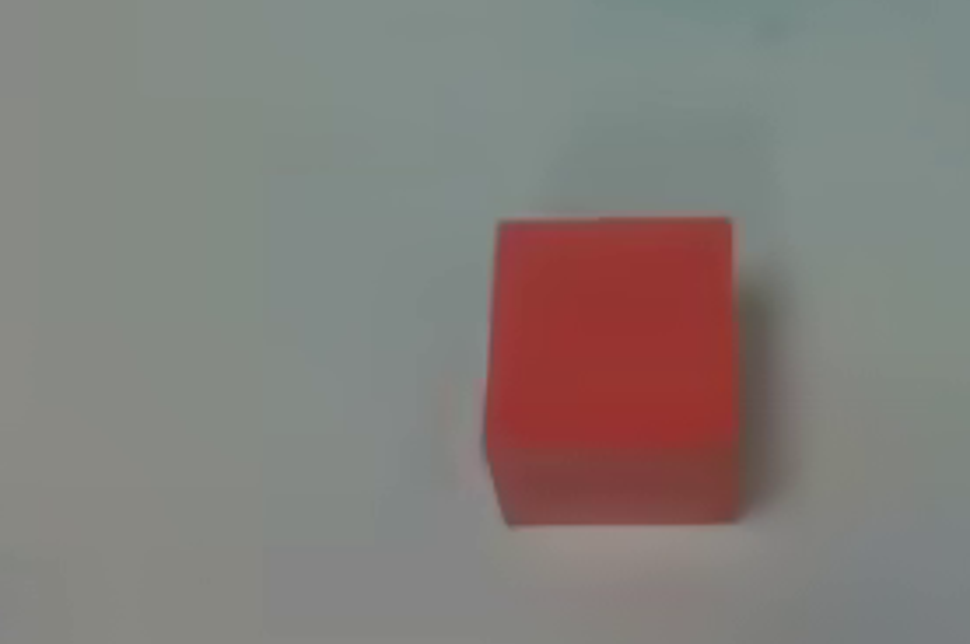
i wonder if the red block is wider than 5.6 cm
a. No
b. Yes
a
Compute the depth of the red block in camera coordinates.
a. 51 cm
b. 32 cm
b
